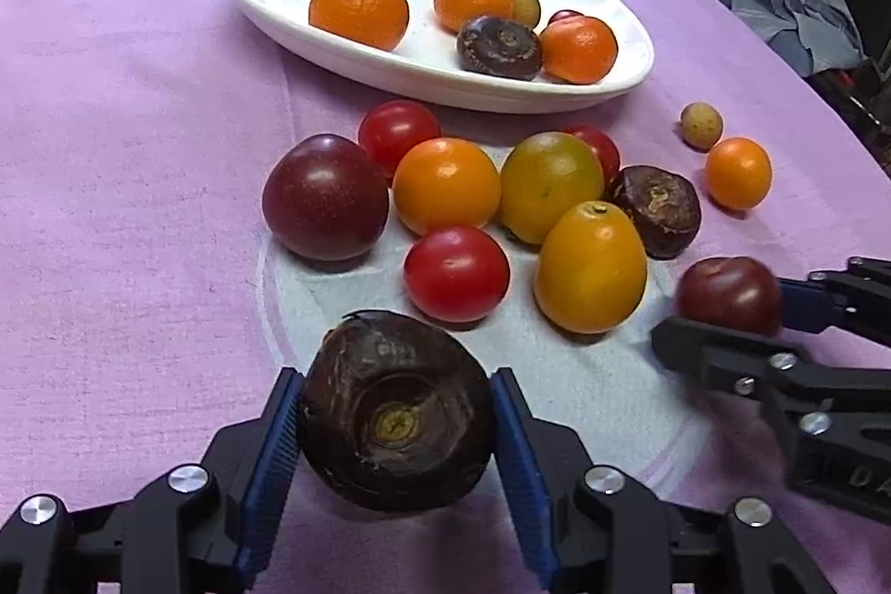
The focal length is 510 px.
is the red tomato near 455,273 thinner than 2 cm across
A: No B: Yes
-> A
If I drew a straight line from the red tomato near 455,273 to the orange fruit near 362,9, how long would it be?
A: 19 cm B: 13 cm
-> B
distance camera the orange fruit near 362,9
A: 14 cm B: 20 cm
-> B
